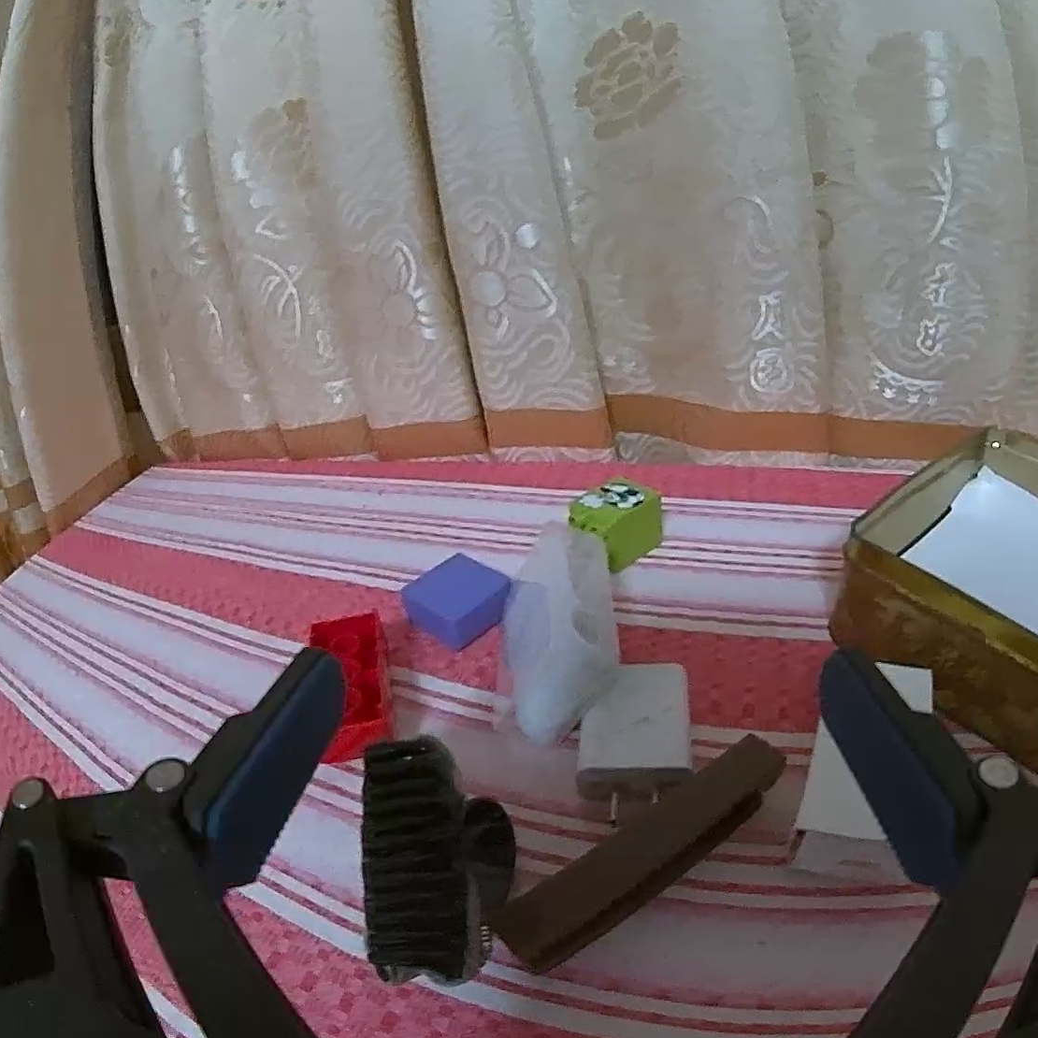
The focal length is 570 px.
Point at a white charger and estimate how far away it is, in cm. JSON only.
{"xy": [635, 739], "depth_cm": 17.4}
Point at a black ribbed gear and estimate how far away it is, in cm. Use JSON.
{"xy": [420, 860], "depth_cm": 11.7}
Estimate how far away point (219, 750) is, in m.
0.067
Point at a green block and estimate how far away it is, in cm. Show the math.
Pixel: (616, 519)
Endpoints: (597, 487), (647, 554)
Size in pixels = sqrt((647 - 597)**2 + (554 - 487)**2) = 84 px
Physical size ~ 4.4 cm
Depth = focal length * physical size / size in pixels = 570 * 4.4 / 84 = 29.9 cm
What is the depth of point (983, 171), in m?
0.252
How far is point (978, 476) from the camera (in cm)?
31.2
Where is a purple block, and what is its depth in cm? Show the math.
Pixel: (457, 598)
Endpoints: (417, 628), (502, 573)
Size in pixels = sqrt((502 - 417)**2 + (628 - 573)**2) = 101 px
Physical size ~ 4.8 cm
Depth = focal length * physical size / size in pixels = 570 * 4.8 / 101 = 27.1 cm
